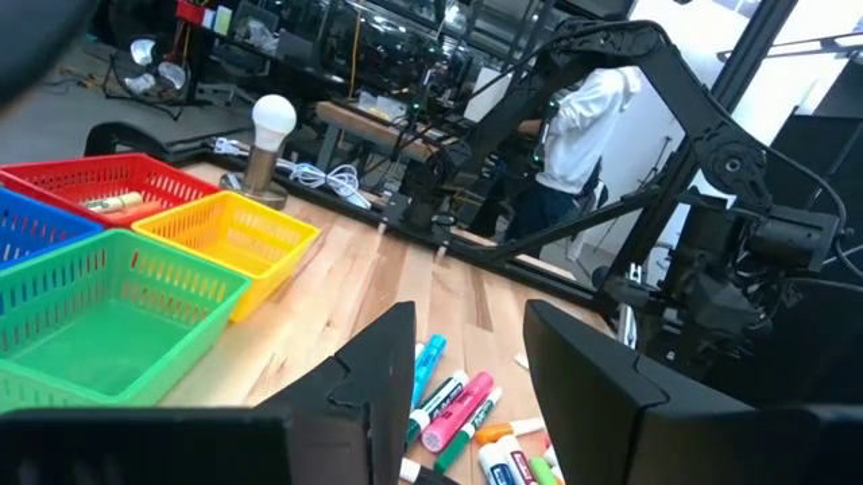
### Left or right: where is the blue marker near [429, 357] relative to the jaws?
left

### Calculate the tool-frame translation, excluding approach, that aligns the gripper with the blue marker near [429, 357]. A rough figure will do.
left by 2cm, down by 20cm

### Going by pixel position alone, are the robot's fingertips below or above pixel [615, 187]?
below

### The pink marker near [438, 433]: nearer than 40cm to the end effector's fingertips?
yes

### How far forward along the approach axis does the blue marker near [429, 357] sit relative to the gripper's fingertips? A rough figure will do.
27cm

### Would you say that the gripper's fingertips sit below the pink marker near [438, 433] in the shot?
no

